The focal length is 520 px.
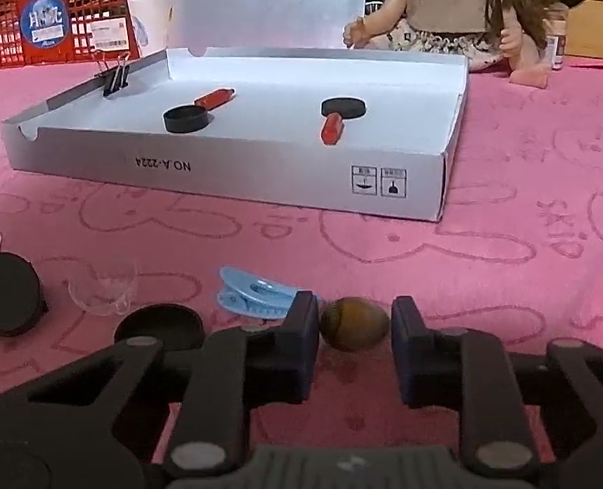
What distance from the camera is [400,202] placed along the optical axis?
0.829 feet

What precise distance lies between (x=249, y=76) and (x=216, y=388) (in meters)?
0.449

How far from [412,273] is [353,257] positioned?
29mm

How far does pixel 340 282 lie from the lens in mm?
222

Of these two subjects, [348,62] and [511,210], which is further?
[348,62]

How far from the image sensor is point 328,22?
53.8 centimetres

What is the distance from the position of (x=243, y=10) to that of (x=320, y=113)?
0.808 feet

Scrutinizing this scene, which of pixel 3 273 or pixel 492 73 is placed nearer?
pixel 3 273

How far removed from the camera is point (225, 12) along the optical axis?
562 millimetres

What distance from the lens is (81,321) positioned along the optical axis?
0.207 m

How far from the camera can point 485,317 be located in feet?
0.642

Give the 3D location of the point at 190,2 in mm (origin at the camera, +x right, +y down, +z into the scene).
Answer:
(-137, -280, 560)

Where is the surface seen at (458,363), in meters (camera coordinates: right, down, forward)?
(0.029, 0.023, 0.094)

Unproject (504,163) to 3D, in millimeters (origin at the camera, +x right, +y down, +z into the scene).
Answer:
(128, -50, 310)

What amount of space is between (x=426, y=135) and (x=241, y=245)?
0.168 metres

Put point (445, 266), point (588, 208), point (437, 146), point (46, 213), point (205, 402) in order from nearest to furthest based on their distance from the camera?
point (205, 402) → point (445, 266) → point (588, 208) → point (46, 213) → point (437, 146)

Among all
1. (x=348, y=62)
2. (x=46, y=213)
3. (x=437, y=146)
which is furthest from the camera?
(x=348, y=62)

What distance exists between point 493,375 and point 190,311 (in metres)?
0.141

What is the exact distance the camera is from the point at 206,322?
20.5 centimetres

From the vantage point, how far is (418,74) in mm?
434

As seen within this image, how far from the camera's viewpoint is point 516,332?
0.186m

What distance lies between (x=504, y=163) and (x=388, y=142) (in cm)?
8.0

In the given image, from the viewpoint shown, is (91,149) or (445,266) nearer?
(445,266)
